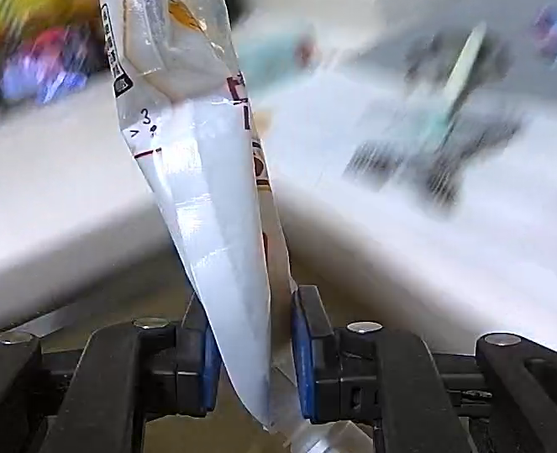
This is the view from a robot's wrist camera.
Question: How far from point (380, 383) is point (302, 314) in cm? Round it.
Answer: 3 centimetres

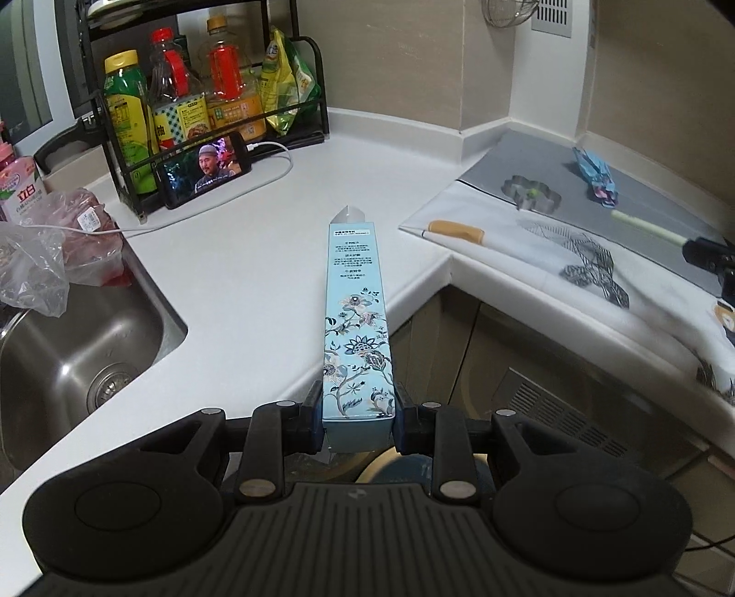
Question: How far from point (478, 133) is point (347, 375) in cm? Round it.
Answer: 54 centimetres

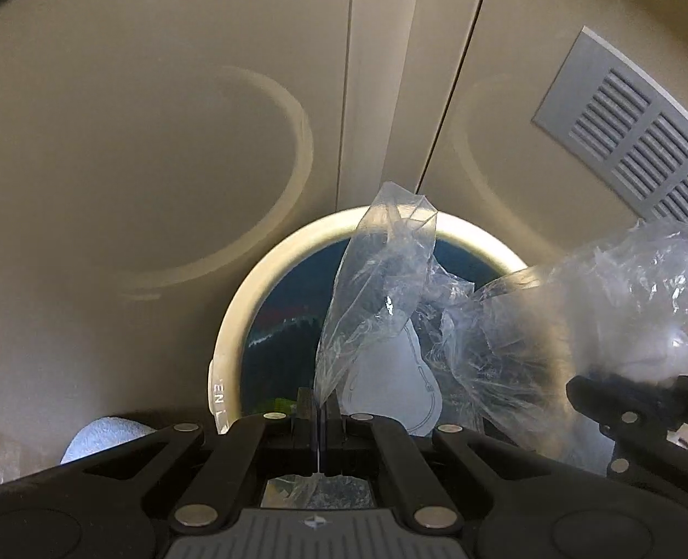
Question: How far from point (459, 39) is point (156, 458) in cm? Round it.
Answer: 31 centimetres

